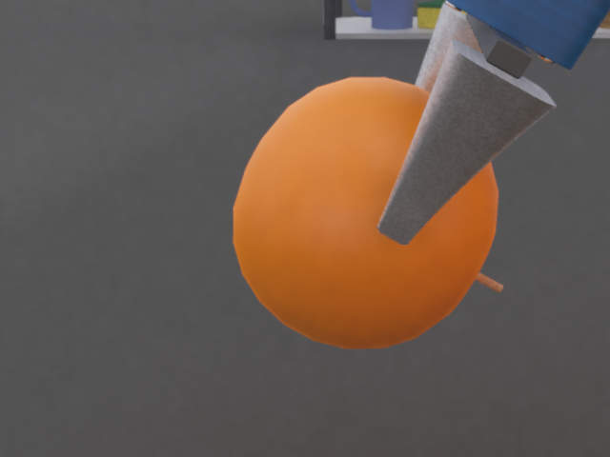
- the spot at pixel (231, 69) depth value: 1.15 m
- the spot at pixel (464, 291) distance to camera: 0.26 m
- depth of the spot at pixel (170, 143): 0.80 m
- range the spot at pixel (434, 248) to the spot at pixel (382, 195): 0.02 m
- the spot at pixel (265, 82) vs the spot at pixel (382, 195) farther: the spot at pixel (265, 82)
- the spot at pixel (434, 248) camera range: 0.24 m
